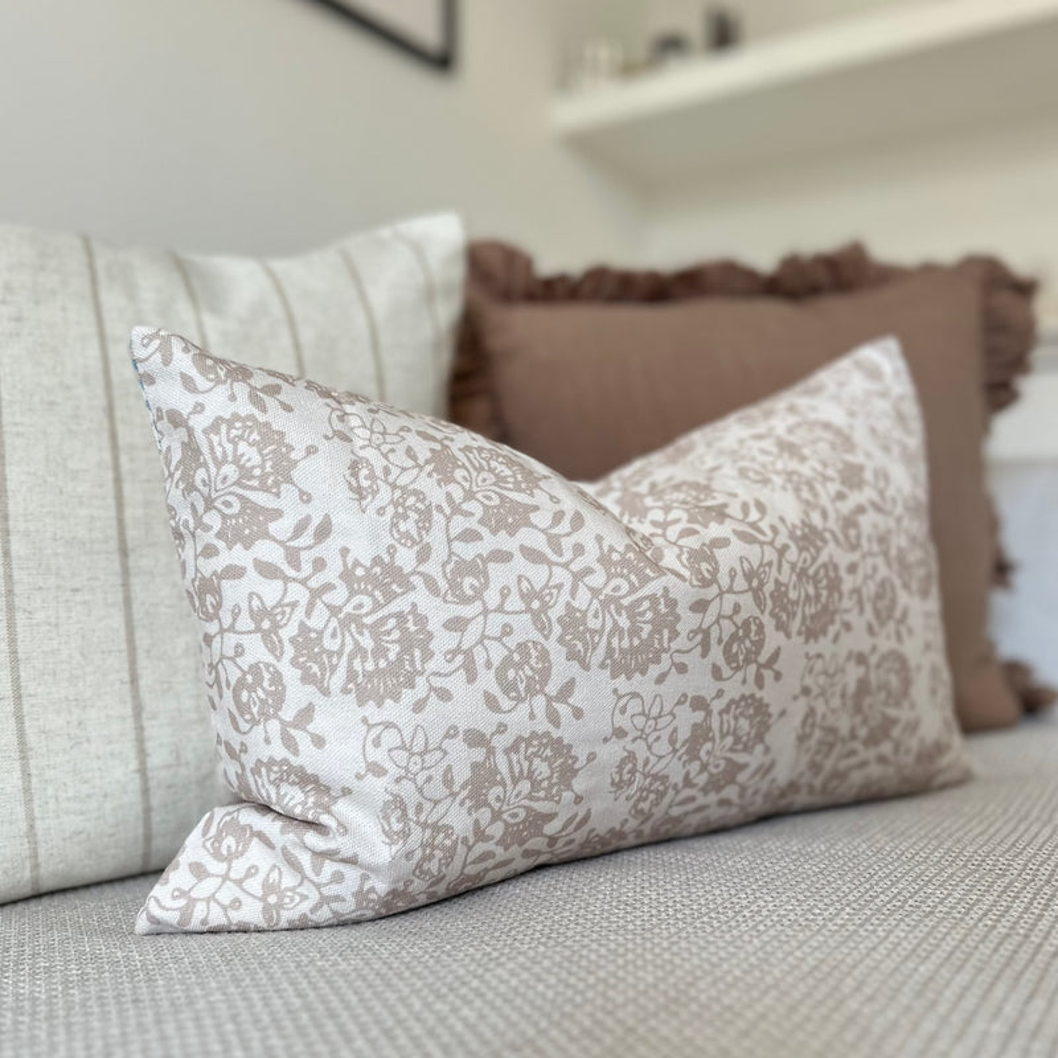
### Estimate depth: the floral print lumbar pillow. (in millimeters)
987 mm

